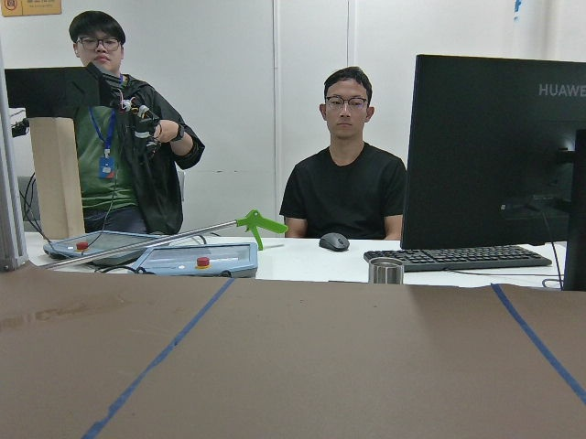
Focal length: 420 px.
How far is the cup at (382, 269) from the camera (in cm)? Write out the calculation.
True size ~ 5.3 cm
Endpoints: (369, 269), (403, 271)
Size in pixels = sqrt((403 - 369)**2 + (271 - 269)**2) = 34 px
Distance = focal length * true size / size in pixels = 420 * 5.3 / 34 = 65.5 cm
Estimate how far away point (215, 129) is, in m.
2.536
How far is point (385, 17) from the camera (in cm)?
232.6
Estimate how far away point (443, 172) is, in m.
0.686
